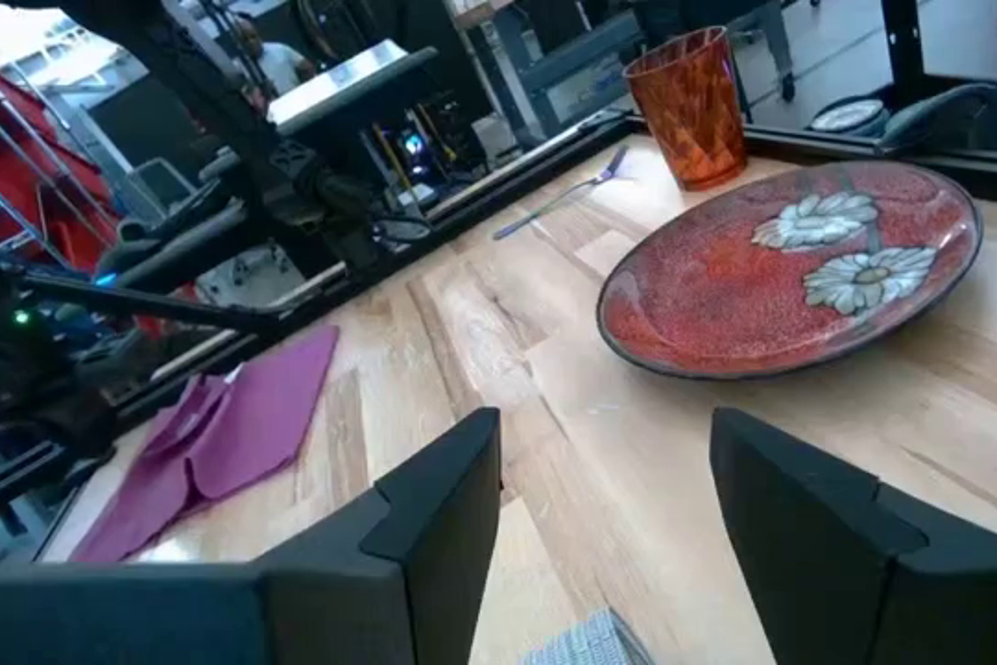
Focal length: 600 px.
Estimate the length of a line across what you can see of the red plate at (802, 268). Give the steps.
True size ≈ 20.6 cm
Opposite edges: (602, 333), (975, 209)
Apparent size = √((975 - 602)² + (333 - 209)²) = 393 px
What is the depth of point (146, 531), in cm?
46.6
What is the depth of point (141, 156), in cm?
322.7
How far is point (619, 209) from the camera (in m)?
0.591
